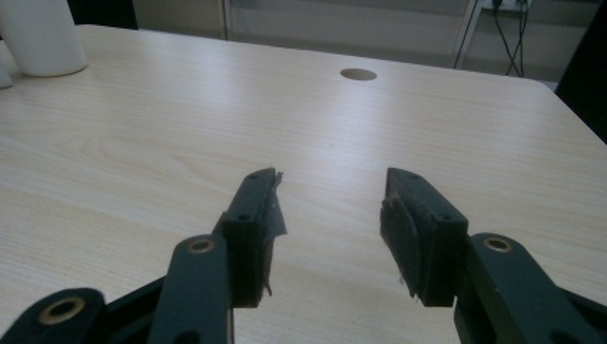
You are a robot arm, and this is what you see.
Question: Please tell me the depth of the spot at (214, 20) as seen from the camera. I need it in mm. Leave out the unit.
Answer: 1674

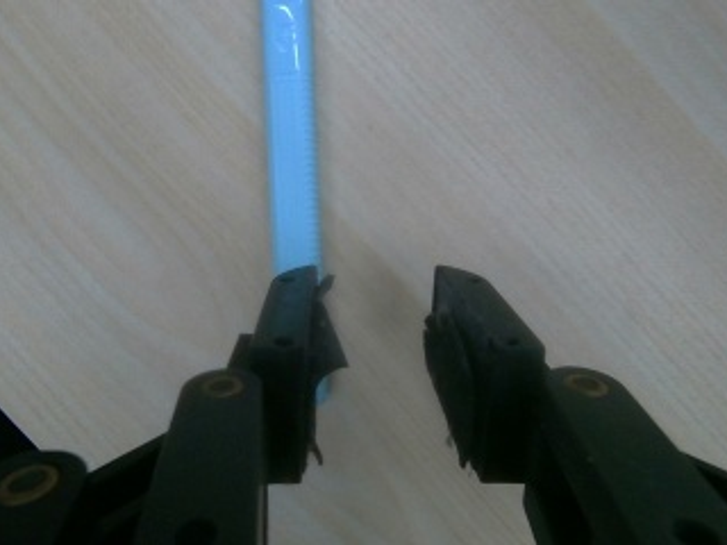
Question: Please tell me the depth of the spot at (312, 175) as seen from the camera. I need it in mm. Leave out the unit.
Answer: 126

